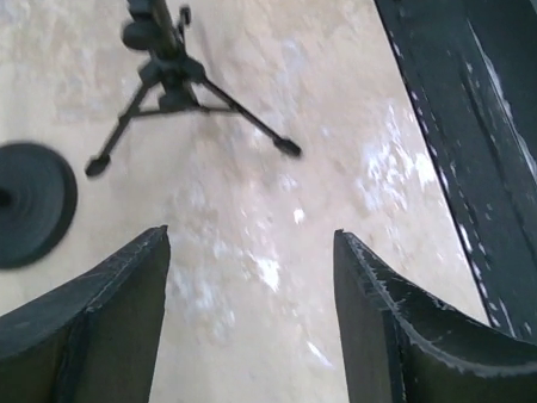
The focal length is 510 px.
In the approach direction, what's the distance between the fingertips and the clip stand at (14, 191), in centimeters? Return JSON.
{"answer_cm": 18.1}

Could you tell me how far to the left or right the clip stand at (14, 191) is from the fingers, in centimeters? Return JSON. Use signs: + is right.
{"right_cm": -20.8}

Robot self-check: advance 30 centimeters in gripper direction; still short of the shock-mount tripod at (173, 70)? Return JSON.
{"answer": false}

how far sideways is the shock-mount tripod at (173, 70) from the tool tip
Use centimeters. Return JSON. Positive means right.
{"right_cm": -5.2}

